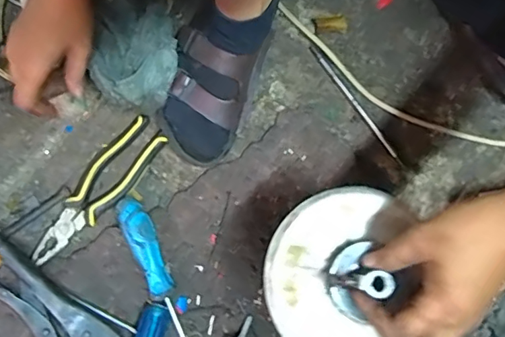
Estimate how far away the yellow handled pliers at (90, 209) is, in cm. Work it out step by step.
Edges: (30, 256), (160, 133)
Physical span across the view: about 20.2 cm
Span in pixels = sqrt((160 - 30)^2 + (256 - 133)^2) = 179 px
Focal length: about 500 px
Distance = focal length * physical span / span in pixels = 500 * 20.2 / 179 = 56.4 cm
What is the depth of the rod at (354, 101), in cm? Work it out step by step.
Edges: (311, 45), (403, 167)
Physical span across the view: about 18.4 cm
Span in pixels = sqrt((403 - 311)^2 + (167 - 45)^2) = 153 px
Distance = focal length * physical span / span in pixels = 500 * 18.4 / 153 = 60.1 cm
